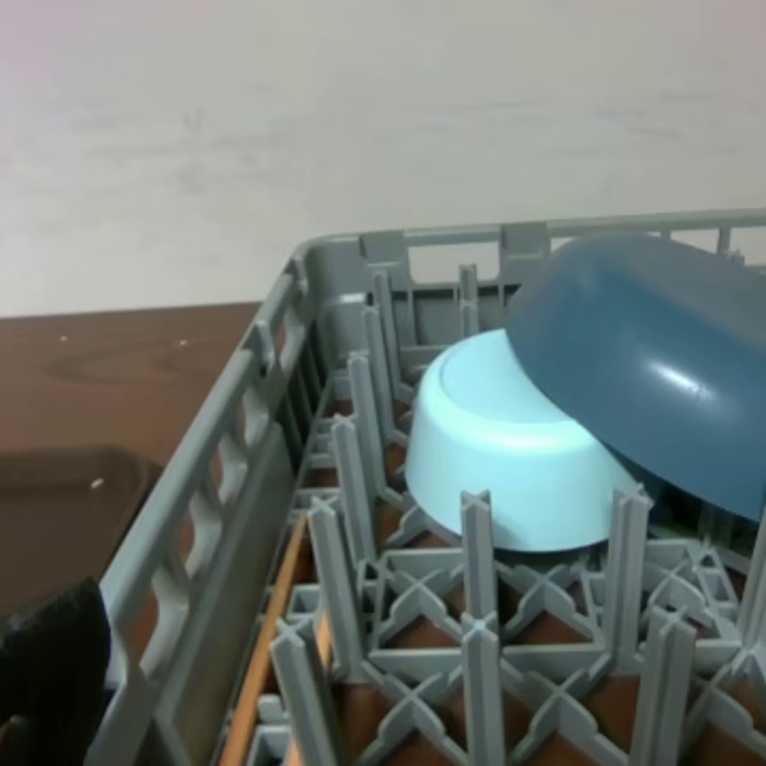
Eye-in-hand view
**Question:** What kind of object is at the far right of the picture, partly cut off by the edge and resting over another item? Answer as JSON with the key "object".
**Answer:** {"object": "bowl"}

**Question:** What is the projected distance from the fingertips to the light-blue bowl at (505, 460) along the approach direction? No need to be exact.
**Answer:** 16 centimetres

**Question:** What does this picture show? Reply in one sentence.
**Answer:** A grey plastic dish rack on a brown surface holds two upside-down bowls, one pale blue and one dark blue, with thin orange-brown sticks lying along its left side.

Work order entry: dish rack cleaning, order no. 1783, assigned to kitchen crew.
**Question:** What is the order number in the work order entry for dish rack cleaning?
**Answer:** The order number is 1783.

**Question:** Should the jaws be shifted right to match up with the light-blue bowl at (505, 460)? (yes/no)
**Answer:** Yes

